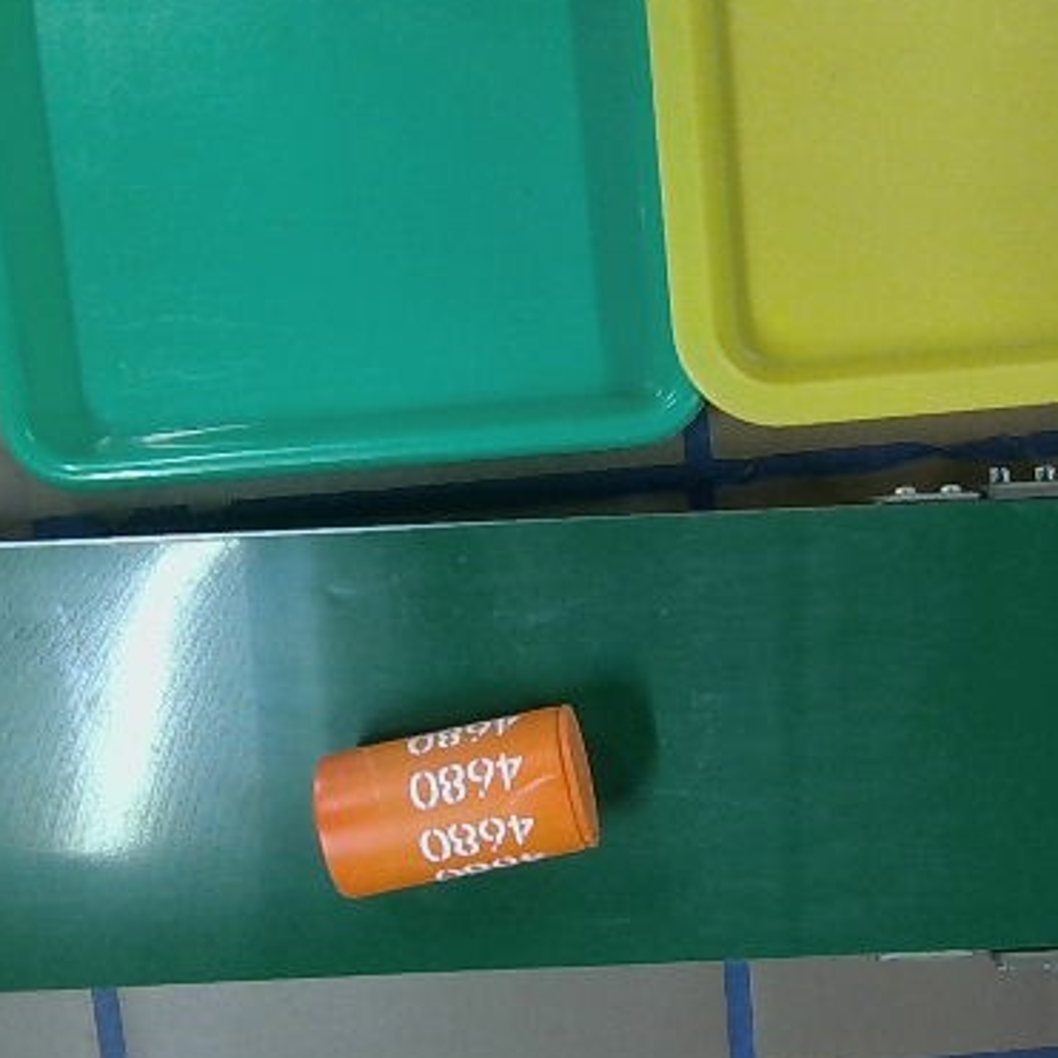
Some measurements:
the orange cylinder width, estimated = 0.047 meters
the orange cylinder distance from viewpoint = 0.411 meters
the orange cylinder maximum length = 0.087 meters
